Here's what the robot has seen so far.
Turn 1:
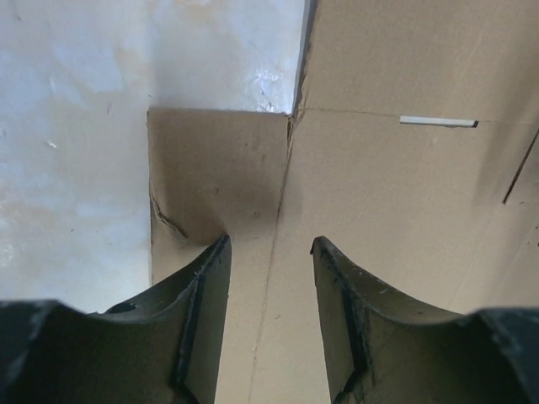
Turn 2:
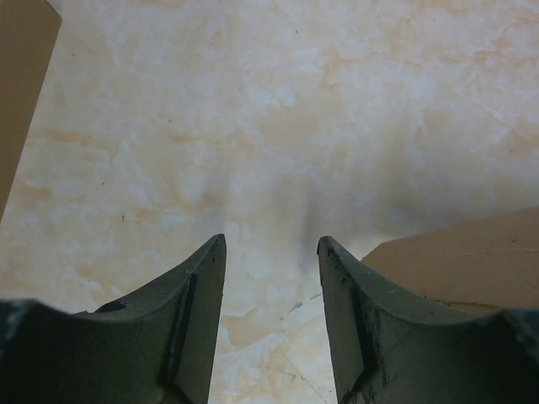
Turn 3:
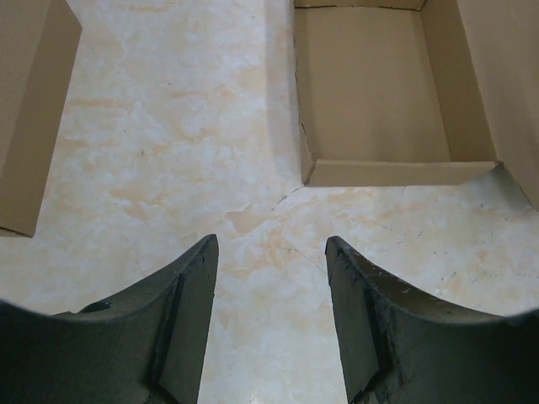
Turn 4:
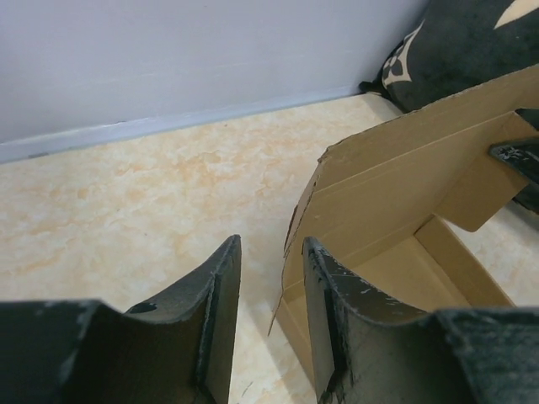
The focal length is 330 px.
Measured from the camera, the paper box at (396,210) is 36 centimeters away.
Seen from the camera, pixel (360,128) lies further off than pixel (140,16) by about 22 centimeters.
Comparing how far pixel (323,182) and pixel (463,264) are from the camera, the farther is pixel (463,264).
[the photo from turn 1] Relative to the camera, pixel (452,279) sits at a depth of 26 centimeters.
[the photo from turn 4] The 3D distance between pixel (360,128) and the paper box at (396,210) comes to 33 centimeters.
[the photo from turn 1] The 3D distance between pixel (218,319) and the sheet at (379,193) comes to 11 centimeters.
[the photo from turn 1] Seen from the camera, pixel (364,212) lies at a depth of 18 centimeters.
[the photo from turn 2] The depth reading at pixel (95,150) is 28 centimeters.
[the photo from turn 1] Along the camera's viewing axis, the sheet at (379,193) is 18 centimeters out.
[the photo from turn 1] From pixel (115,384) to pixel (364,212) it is 15 centimeters.
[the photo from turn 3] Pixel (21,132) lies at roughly 30 centimeters from the camera.
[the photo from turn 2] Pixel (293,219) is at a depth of 28 centimeters.
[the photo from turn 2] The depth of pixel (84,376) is 5 centimeters.
